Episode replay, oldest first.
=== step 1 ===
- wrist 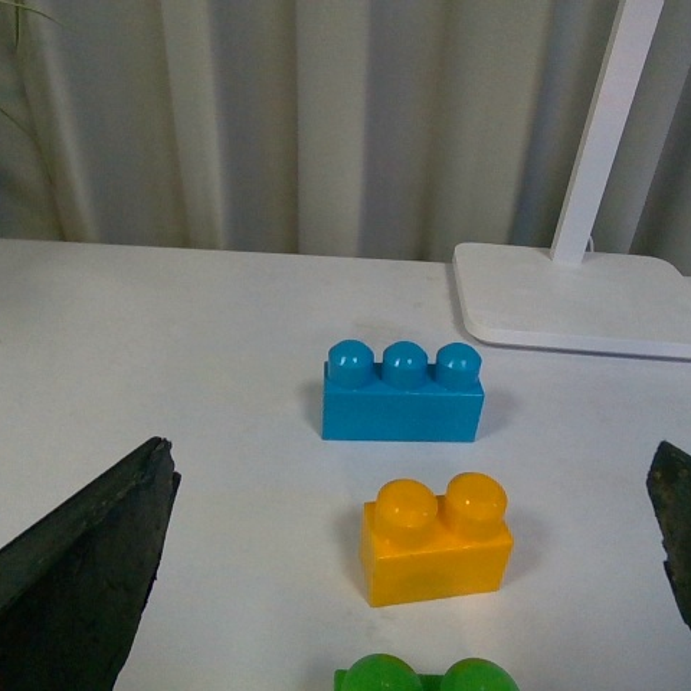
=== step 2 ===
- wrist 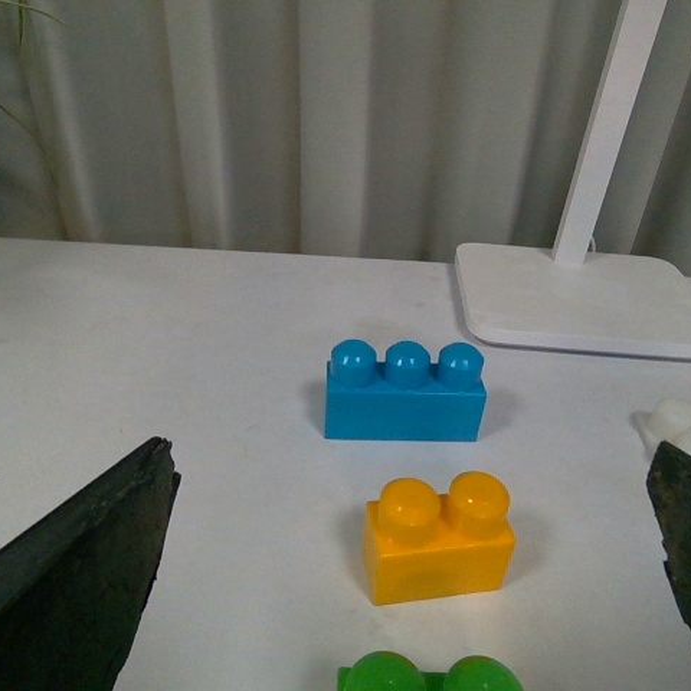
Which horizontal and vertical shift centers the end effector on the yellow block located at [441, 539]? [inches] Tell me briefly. Jog 1.1in to the right and 5.0in down.
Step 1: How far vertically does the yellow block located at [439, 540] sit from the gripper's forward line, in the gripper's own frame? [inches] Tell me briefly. Shift 5.0in down to line up.
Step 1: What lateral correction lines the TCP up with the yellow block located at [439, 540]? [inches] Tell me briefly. Estimate: 1.1in to the right.
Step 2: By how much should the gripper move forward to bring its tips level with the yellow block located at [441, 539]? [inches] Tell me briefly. 3.8in more.
